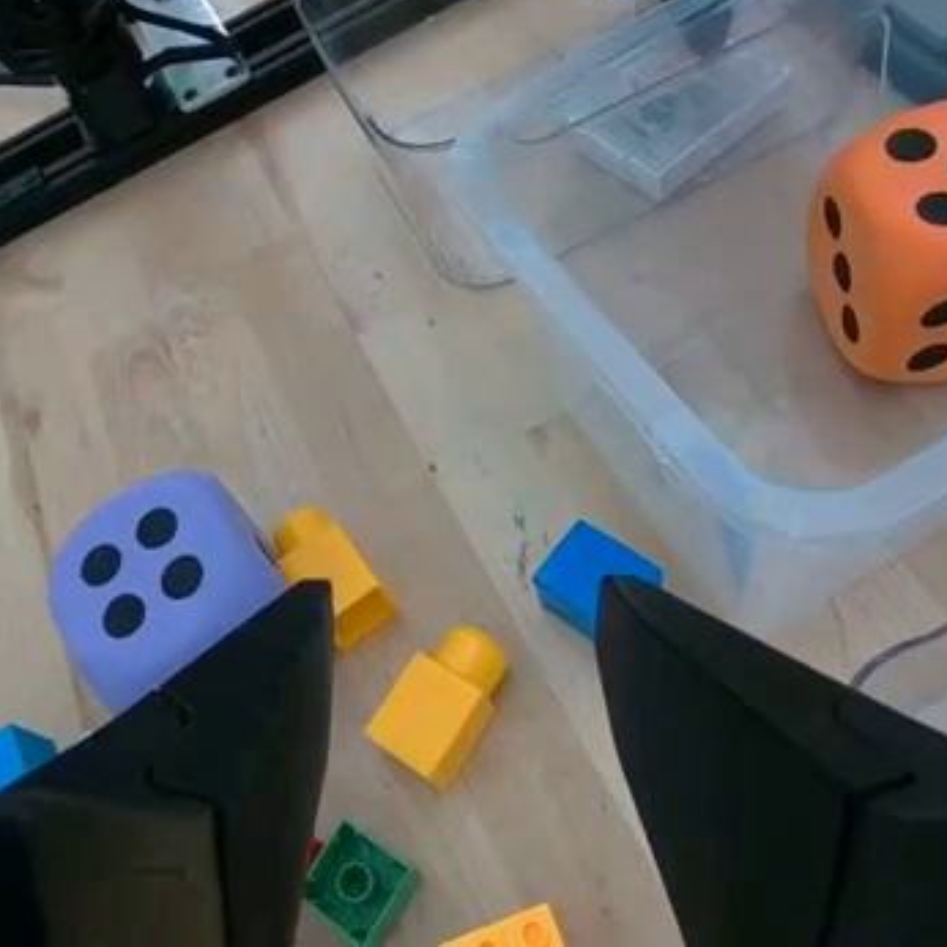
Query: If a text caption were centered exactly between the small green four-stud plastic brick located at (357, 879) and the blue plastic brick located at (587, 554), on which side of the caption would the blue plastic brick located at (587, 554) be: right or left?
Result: right
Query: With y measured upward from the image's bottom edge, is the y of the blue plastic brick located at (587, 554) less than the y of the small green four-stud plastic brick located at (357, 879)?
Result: no
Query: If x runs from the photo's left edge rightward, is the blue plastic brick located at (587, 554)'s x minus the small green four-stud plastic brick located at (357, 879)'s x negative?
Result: no
